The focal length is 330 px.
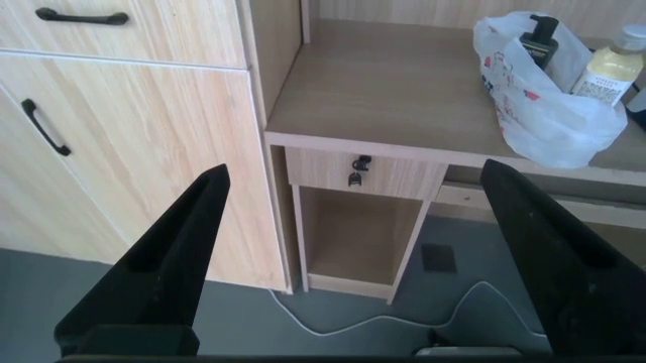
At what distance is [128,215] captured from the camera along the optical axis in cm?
78.9

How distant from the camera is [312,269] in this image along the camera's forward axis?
1.00m

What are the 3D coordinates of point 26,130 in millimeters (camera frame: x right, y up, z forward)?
(-563, 115, 615)

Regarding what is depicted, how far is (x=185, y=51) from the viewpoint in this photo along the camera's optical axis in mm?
457

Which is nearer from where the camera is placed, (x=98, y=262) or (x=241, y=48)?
(x=241, y=48)

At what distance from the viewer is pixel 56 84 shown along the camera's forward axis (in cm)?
52.3

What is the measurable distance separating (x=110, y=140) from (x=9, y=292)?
0.87 metres

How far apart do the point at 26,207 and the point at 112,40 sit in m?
0.65

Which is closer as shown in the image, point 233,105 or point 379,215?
point 233,105

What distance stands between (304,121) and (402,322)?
749 millimetres

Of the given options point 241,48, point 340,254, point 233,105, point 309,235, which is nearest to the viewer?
point 241,48

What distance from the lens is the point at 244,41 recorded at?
0.44 meters

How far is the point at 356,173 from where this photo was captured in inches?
23.15

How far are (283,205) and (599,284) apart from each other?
0.68 meters

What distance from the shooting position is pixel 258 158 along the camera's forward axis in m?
0.59

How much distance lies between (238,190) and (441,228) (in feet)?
2.73

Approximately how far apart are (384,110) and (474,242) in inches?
31.70

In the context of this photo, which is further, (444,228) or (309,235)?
(444,228)

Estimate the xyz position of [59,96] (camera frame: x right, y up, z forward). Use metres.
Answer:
(-0.443, 0.159, 0.541)

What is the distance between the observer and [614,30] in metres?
0.77

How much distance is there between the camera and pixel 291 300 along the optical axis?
1.06 metres

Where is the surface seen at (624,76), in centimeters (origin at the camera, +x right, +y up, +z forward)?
(41.3, 15.9, 44.8)

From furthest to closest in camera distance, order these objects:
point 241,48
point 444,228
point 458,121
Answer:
point 444,228 → point 458,121 → point 241,48
